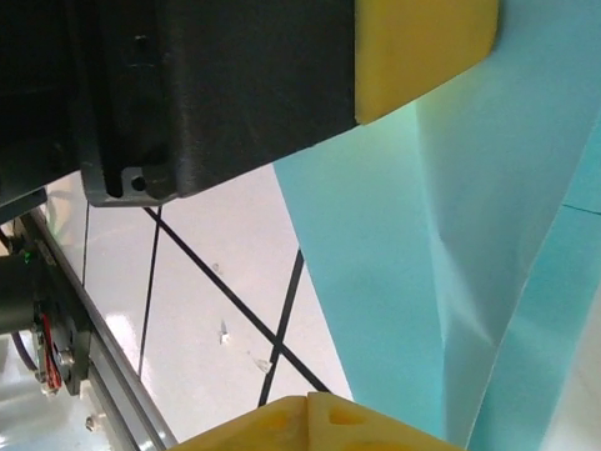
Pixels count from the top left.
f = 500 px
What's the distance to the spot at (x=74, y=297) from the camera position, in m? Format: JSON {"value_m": 0.346}
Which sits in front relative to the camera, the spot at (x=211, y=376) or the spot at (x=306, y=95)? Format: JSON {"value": "spot at (x=306, y=95)"}
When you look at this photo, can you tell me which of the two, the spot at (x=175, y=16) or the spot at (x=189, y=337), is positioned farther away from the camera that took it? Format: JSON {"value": "spot at (x=189, y=337)"}
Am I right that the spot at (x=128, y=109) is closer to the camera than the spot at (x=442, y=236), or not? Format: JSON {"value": true}
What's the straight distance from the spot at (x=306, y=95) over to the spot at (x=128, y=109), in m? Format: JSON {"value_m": 0.035}
